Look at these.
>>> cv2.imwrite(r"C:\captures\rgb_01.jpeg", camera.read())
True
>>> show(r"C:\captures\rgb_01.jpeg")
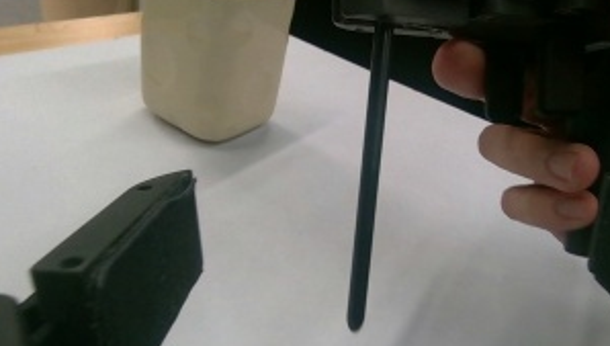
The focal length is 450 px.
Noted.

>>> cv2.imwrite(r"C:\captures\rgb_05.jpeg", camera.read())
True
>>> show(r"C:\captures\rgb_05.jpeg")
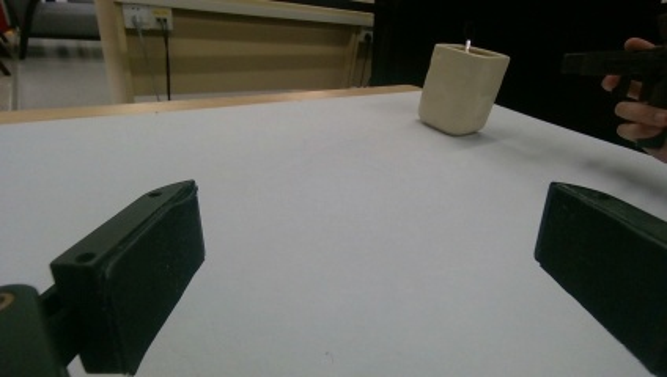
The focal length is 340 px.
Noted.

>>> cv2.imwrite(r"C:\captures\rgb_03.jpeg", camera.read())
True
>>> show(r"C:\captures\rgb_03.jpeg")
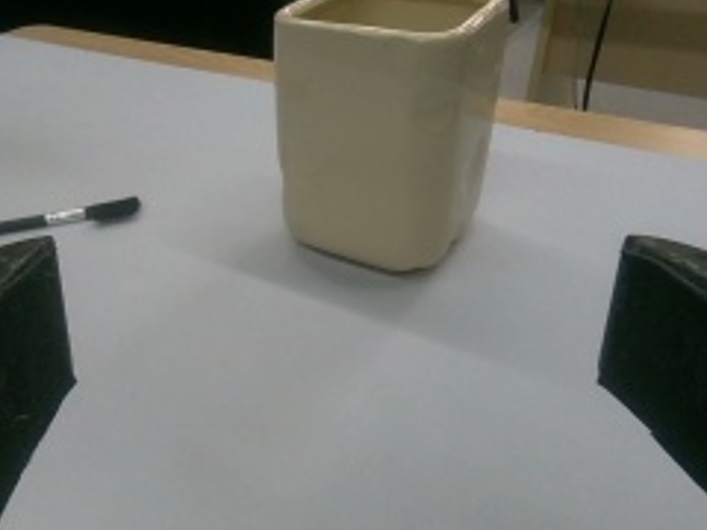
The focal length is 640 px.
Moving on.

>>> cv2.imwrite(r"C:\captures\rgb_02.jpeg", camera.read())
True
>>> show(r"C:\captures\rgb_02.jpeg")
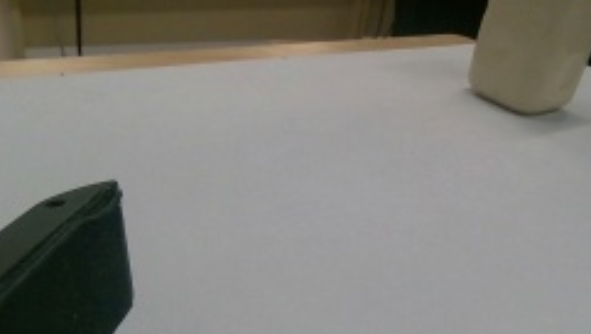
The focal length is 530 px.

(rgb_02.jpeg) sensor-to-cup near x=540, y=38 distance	43.0cm
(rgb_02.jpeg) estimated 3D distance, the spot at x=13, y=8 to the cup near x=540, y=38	142.3cm
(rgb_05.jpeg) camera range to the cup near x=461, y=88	44.0cm
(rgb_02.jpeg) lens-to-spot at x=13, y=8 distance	146.0cm
